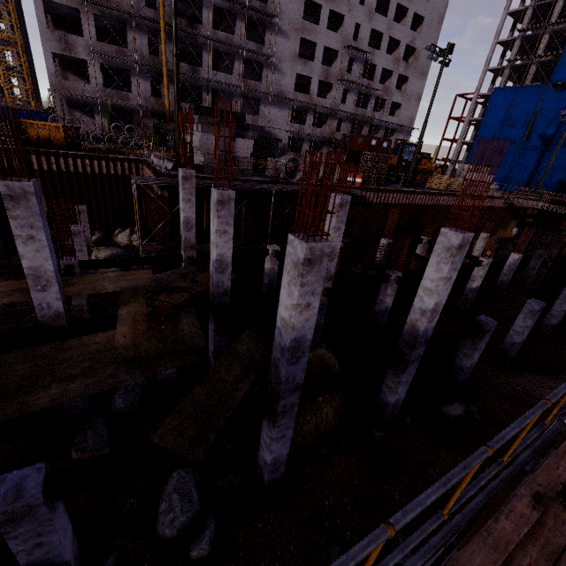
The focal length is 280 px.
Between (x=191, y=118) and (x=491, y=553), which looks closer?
(x=491, y=553)

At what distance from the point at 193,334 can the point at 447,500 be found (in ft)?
30.1

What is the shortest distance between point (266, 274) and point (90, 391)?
12060 millimetres

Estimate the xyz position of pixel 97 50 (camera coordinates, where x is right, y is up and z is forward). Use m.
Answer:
(-19.27, 24.15, 29.44)

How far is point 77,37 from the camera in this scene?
93.0 ft

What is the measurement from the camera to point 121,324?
28.8 ft

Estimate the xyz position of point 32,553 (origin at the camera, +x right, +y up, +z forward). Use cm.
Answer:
(-443, -477, 500)

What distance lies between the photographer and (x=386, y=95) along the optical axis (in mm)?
48750

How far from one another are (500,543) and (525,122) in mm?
65497

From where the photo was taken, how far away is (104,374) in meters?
7.03

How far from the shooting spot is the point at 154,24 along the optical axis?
30656 mm

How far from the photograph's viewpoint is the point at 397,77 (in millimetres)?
48250

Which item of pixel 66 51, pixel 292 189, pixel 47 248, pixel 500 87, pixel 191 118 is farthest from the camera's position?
pixel 500 87

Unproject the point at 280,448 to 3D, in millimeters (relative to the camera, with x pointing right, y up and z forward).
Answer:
(-60, -4491, 7664)

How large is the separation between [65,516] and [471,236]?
11.4 meters

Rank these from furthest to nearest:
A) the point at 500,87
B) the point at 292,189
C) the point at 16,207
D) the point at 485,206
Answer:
1. the point at 500,87
2. the point at 485,206
3. the point at 292,189
4. the point at 16,207

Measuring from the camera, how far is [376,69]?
150 feet

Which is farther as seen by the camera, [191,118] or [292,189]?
[292,189]

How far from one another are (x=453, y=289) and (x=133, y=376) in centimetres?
2794

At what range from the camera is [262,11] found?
112ft

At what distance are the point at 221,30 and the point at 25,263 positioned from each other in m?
47.0

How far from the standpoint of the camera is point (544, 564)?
6.32 feet

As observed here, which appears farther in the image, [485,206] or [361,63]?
[361,63]
